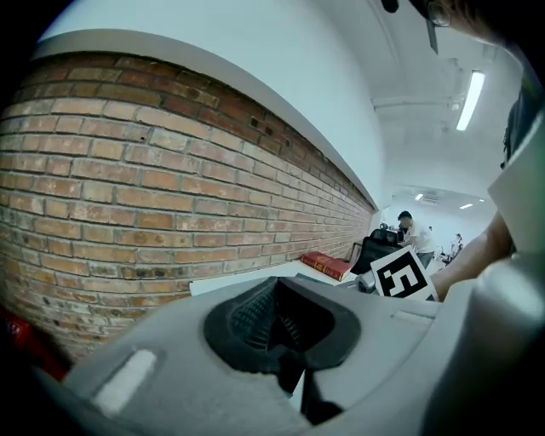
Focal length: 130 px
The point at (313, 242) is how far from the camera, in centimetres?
88.8 centimetres

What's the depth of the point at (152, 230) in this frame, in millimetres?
297 millimetres

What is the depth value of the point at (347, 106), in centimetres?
64.5 centimetres

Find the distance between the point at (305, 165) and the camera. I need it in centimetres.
67.6 centimetres

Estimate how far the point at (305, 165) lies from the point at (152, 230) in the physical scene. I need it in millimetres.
730 millimetres

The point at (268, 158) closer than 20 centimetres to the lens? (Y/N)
N

